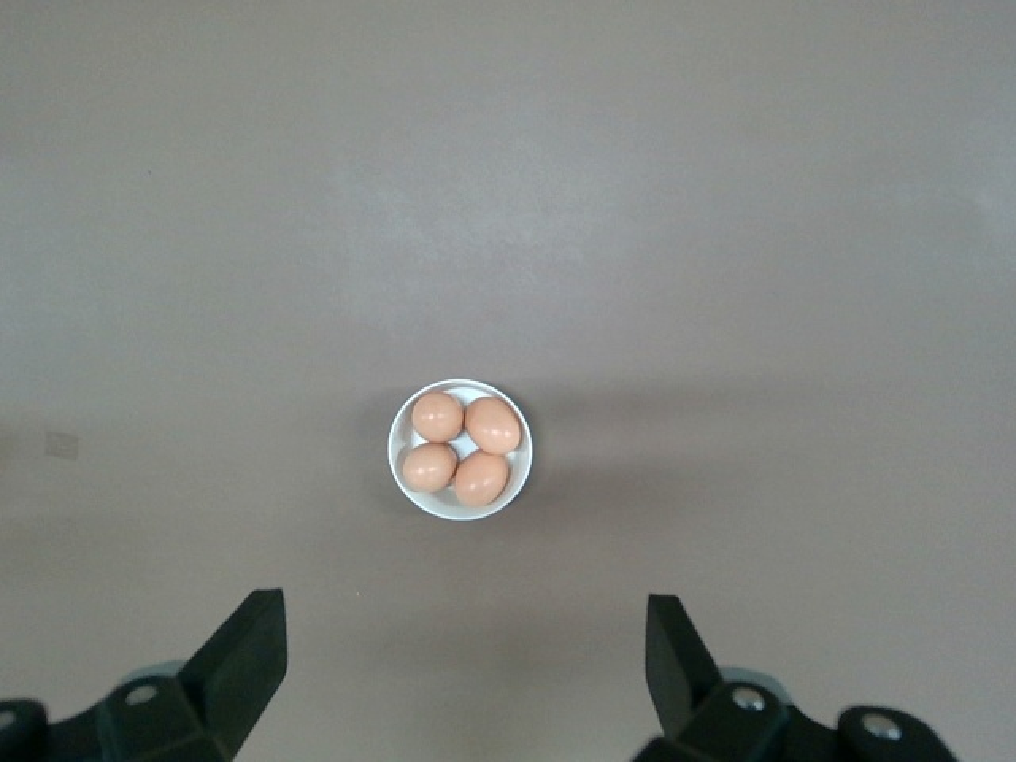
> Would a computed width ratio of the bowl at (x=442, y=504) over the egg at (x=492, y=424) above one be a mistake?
no
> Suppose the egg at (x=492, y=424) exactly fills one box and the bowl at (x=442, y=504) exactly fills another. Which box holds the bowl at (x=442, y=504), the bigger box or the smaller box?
the bigger box
